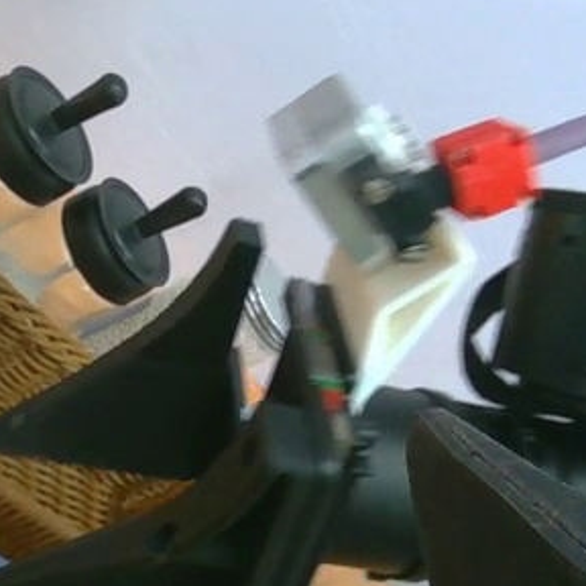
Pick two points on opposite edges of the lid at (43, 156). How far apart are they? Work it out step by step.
Actual span ≈ 6.0 cm
Endpoints: (40, 205), (49, 83)
Span in pixels = √((49 - 40)² + (205 - 83)²) = 122 px
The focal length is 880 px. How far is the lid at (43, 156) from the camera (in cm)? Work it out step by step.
Depth = focal length · actual span / span in pixels = 880 · 6.0 / 122 = 43.3 cm
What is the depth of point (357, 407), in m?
0.23
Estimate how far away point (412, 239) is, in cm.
21.6
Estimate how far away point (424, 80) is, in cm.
60.5
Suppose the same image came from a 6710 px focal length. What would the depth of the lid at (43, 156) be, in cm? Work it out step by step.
Depth = focal length · actual span / span in pixels = 6710 · 6.0 / 122 = 330.0 cm
